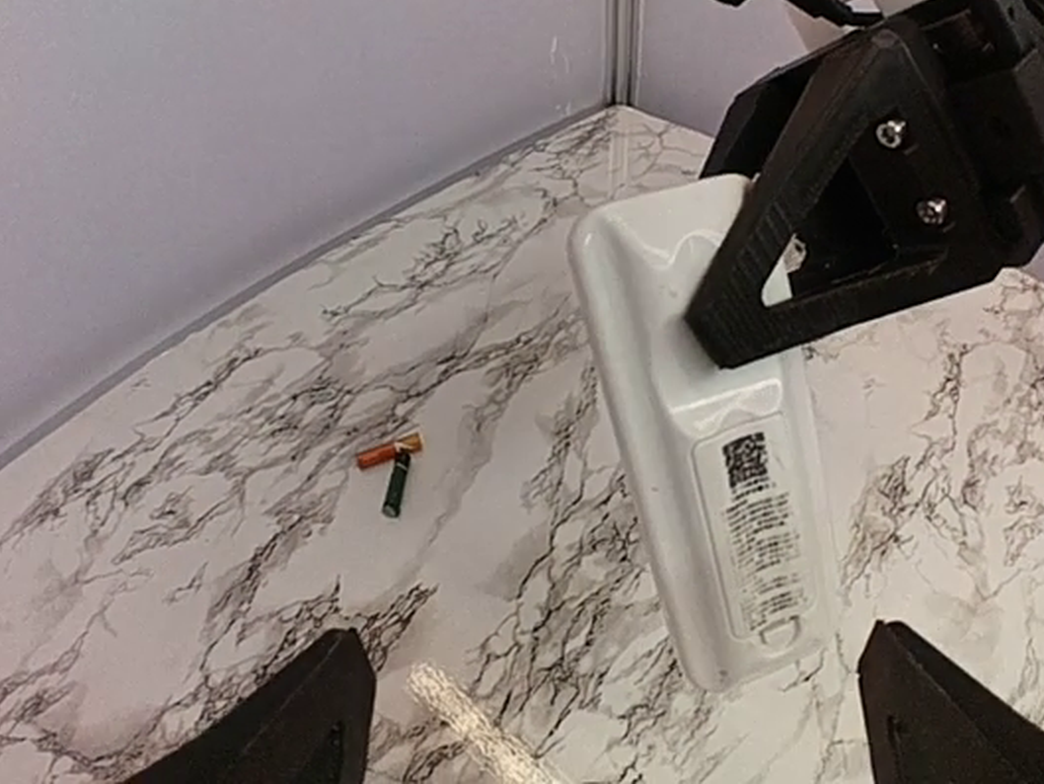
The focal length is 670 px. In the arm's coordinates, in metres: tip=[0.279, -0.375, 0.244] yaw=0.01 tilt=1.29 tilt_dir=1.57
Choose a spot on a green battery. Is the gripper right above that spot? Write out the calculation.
Green battery: at (395, 488)
Going straight down, the gripper lands: below the image
Gap right in the image: about -0.123 m
Gap up in the image: about 0.189 m
Image right, in the arm's axes = (cos(yaw), sin(yaw)) = (cos(0.01), sin(0.01)) = (1.000, 0.010)
Image up, in the arm's axes = (-sin(yaw), cos(yaw)) = (-0.010, 1.000)
Move = gap right * image right + gap up * image up = -0.123 * (1.000, 0.010) + 0.189 * (-0.010, 1.000) = (-0.125, 0.188) m
Goal = tip + move = (0.279, -0.375) + (-0.125, 0.188) = (0.154, -0.187) m
Length of the move = sqrt((-0.125)^2 + 0.188^2) = 0.226 m
Lined up (within 0.02 m)? 0.226 >= 0.02, so no
